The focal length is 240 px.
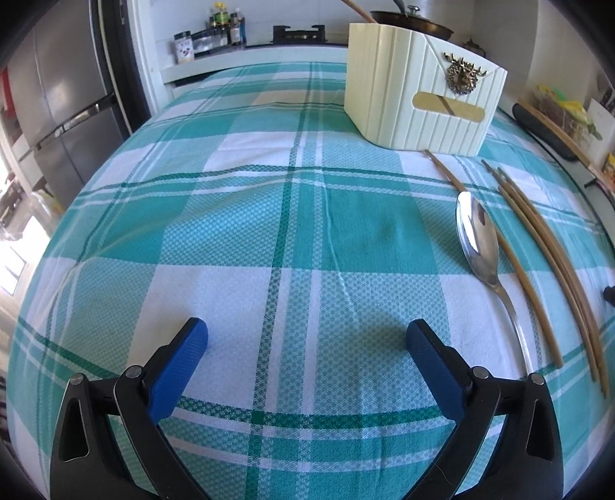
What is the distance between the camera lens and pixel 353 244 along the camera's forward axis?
142 millimetres

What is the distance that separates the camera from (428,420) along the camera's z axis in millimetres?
82

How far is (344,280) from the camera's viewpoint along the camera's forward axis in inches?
5.03

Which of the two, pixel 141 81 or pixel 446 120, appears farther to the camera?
pixel 141 81

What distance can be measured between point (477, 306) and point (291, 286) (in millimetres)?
114

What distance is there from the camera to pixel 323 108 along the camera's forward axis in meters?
0.273

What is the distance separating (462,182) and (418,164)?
0.047 metres

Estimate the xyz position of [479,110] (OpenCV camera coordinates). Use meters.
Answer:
(0.183, -0.151, 0.163)

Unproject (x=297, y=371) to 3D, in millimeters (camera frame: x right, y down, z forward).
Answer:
(-4, 53, 100)

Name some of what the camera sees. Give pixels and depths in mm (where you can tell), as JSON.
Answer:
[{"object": "metal spoon", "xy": [479, 239], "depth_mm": 126}, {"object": "steel fridge", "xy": [57, 96]}, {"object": "cream ribbed utensil holder", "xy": [423, 96], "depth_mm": 160}]

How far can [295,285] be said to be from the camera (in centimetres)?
12.6

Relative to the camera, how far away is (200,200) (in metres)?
0.167

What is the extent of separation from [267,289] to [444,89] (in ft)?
0.743

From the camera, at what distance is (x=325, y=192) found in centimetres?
16.9

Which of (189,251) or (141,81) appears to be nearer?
(189,251)

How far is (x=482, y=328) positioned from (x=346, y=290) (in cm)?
8.9

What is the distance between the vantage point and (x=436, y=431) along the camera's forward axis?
7.7 cm

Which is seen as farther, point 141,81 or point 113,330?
point 141,81
